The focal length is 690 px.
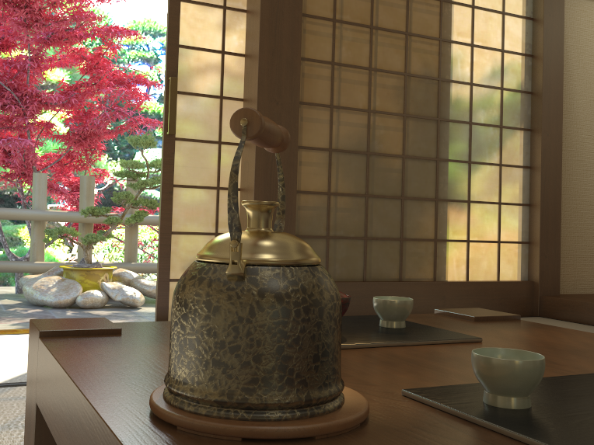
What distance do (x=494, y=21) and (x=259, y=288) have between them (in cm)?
433

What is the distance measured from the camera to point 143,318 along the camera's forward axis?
4526mm

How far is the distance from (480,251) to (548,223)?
53 centimetres

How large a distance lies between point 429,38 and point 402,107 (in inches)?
19.1

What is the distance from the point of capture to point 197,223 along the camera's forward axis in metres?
3.69

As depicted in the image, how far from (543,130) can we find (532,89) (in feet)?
0.95

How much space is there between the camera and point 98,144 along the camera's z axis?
6.92 metres

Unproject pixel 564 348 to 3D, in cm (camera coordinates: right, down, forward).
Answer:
(44, 21, 116)

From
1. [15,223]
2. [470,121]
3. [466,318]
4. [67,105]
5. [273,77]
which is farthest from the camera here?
[15,223]

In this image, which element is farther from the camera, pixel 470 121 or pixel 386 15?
pixel 470 121

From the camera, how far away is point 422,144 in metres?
4.25

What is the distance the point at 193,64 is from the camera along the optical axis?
367 cm

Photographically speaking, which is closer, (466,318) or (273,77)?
(466,318)

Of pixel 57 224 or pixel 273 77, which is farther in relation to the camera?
pixel 57 224

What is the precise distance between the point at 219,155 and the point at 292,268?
315 cm

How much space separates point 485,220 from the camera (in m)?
4.48

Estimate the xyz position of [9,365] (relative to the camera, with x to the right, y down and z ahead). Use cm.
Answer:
(-102, 51, 242)

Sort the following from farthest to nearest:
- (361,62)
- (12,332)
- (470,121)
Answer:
(470,121)
(361,62)
(12,332)

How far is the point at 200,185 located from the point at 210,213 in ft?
0.54

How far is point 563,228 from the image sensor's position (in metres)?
4.77

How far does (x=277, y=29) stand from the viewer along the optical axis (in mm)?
3676

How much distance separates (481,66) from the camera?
14.6ft

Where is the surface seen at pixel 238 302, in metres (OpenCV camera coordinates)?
(-0.05, 0.07, 0.62)
